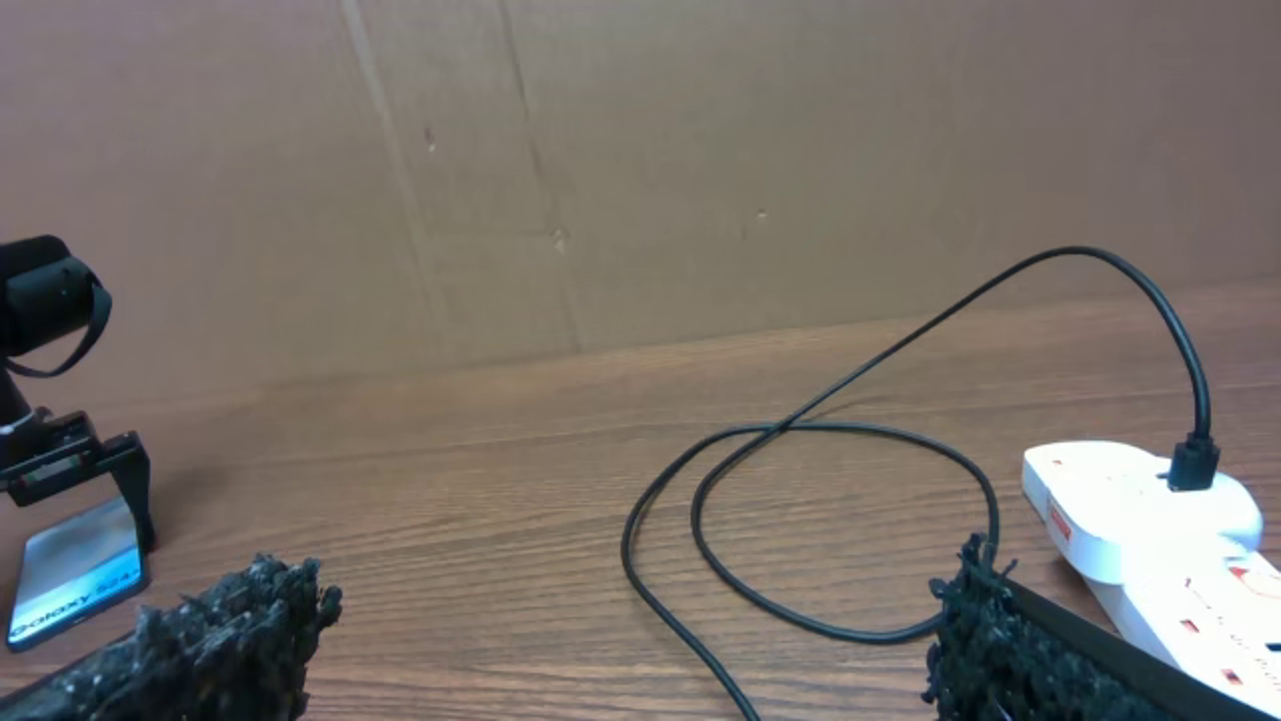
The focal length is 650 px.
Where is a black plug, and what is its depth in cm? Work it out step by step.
Pixel: (1193, 463)
Endpoints: (1188, 489), (1201, 437)
Apparent size = √((1201 - 1188)² + (489 - 437)²) = 54 px
Physical size ≈ 2.2 cm
Depth = focal length × physical size / apparent size = 650 × 2.2 / 54 = 26.5 cm
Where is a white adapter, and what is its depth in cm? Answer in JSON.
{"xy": [1157, 543], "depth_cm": 26.0}
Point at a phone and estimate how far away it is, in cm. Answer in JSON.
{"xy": [83, 557], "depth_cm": 46.8}
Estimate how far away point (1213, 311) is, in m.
0.507
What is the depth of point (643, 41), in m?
0.541
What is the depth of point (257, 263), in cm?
68.1
